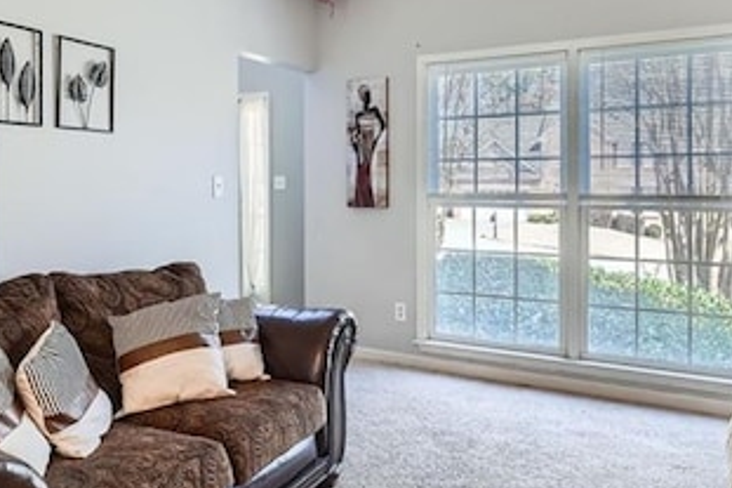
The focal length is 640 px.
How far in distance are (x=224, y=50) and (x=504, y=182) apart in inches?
75.9

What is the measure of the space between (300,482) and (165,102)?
194 centimetres

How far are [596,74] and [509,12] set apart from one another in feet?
2.15

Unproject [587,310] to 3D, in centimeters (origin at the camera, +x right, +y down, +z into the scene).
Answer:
(131, 37, 398)

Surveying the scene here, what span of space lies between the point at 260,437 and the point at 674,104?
293 cm

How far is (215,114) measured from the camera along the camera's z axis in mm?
3574

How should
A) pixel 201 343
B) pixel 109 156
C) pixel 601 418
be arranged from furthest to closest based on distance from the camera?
pixel 601 418, pixel 109 156, pixel 201 343

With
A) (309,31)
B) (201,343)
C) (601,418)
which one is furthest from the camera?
(309,31)

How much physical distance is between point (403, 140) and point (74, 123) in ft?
7.39

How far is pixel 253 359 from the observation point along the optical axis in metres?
2.64

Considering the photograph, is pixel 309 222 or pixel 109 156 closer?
pixel 109 156

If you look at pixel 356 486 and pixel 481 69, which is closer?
pixel 356 486

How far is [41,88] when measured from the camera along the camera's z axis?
254cm

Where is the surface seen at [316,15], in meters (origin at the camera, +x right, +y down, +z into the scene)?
(-0.36, -1.66, 4.45)

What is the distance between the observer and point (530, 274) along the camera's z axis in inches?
163

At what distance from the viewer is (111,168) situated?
293 centimetres

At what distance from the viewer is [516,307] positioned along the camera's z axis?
418cm

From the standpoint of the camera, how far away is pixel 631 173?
378cm

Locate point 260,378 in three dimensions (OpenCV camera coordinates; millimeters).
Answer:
(-439, 530, 2645)

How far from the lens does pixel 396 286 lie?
4.46 meters

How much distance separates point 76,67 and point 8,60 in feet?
1.06

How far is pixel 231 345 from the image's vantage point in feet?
8.59

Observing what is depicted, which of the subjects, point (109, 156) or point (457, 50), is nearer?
point (109, 156)
